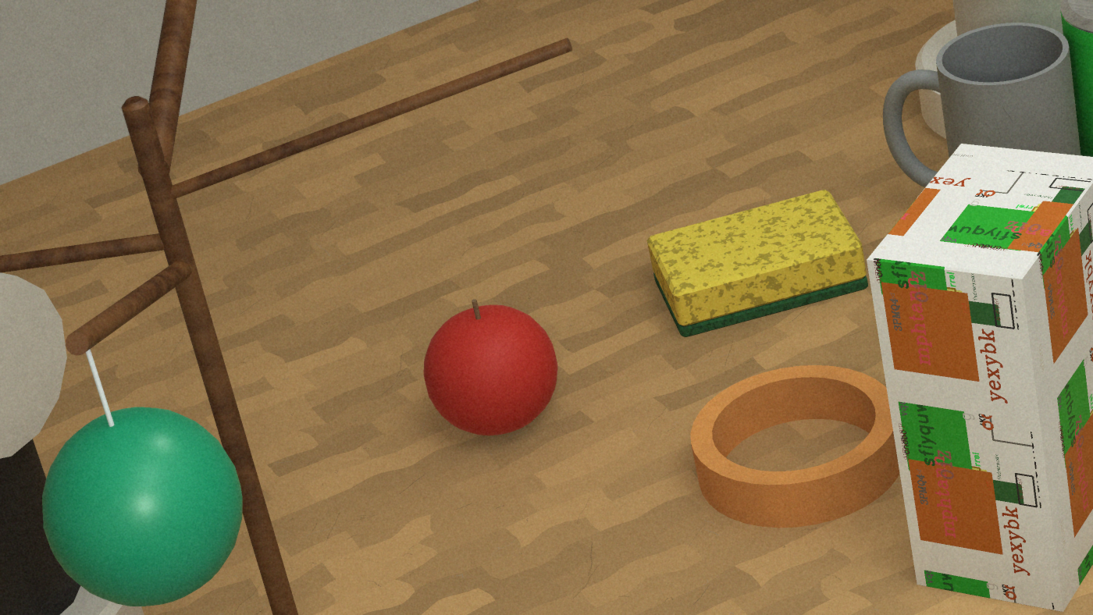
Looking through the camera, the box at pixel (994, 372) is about 1.18 meters away.
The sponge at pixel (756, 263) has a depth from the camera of 1.47 meters.
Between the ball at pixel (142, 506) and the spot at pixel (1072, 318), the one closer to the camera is the ball at pixel (142, 506).
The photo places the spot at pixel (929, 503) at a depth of 1.24 meters.
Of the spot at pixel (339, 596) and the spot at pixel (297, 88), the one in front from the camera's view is the spot at pixel (339, 596).
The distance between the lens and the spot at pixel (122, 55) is 3.81 meters.
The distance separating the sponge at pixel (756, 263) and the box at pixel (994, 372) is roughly 0.30 meters.
